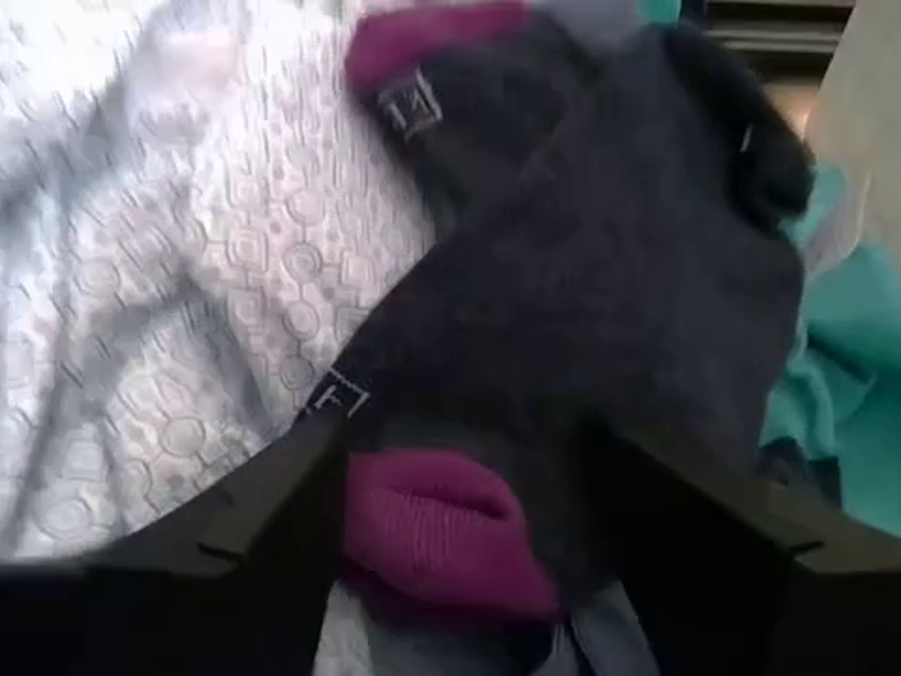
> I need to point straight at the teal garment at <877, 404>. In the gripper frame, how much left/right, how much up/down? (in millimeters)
131mm to the right, then 27mm down
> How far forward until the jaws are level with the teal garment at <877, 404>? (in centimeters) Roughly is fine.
7cm
